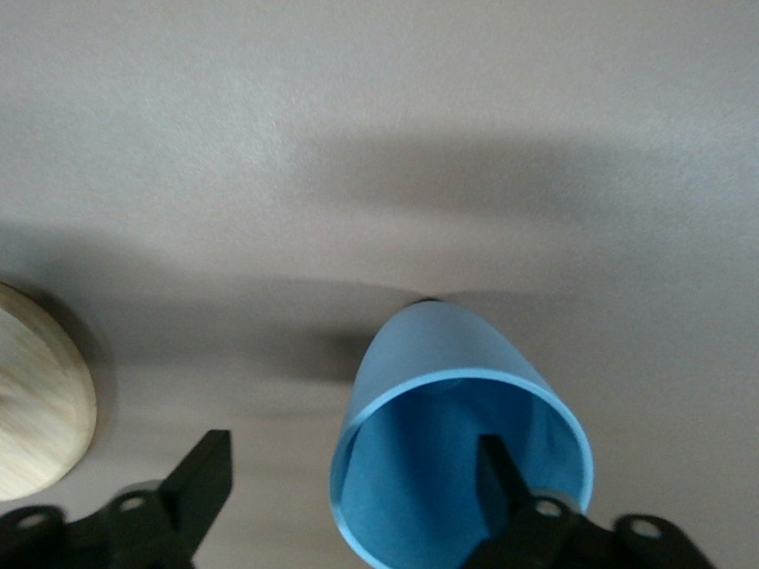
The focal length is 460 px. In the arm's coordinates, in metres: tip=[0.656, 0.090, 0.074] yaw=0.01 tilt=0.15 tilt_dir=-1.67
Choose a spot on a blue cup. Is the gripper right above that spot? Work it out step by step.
Blue cup: at (388, 474)
Going straight down, the gripper lands at: (354, 463)
Error right in the picture ≈ 0.012 m
Error up in the picture ≈ -0.014 m
Picture right, in the arm's axes = (cos(yaw), sin(yaw)) = (cos(0.01), sin(0.01)) = (1.000, 0.010)
Picture up, in the arm's axes = (-sin(yaw), cos(yaw)) = (-0.010, 1.000)
Move = error right × picture right + error up × picture up = 0.012 × (1.000, 0.010) + (-0.014) × (-0.010, 1.000) = (0.012, -0.014) m
Goal = tip + move = (0.656, 0.090) + (0.012, -0.014) = (0.668, 0.076) m
Distance to move = √(0.012² + (-0.014)²) = 0.018 m
Lined up (within 0.02 m)? 0.018 < 0.02, so yes
